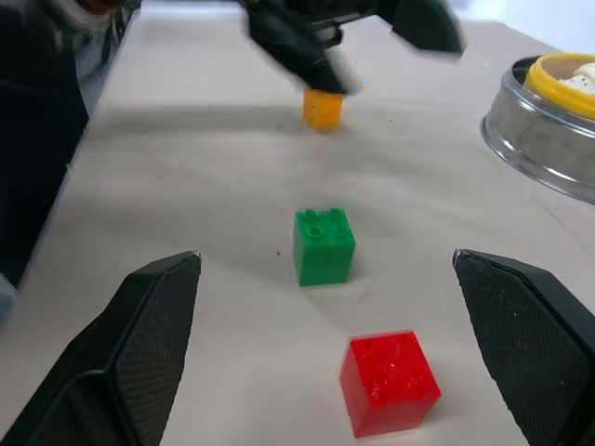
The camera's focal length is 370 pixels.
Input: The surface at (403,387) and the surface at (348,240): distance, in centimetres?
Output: The distance is about 8.5 cm.
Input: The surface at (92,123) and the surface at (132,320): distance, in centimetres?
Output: The distance is about 36.3 cm.
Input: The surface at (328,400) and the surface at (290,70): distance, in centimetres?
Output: The distance is about 15.9 cm.
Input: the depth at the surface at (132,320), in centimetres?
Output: Looks like 6.3 cm.
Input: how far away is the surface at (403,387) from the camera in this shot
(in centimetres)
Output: 14.3 cm, roughly.
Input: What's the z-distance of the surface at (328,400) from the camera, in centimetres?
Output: Estimated at 17.1 cm.
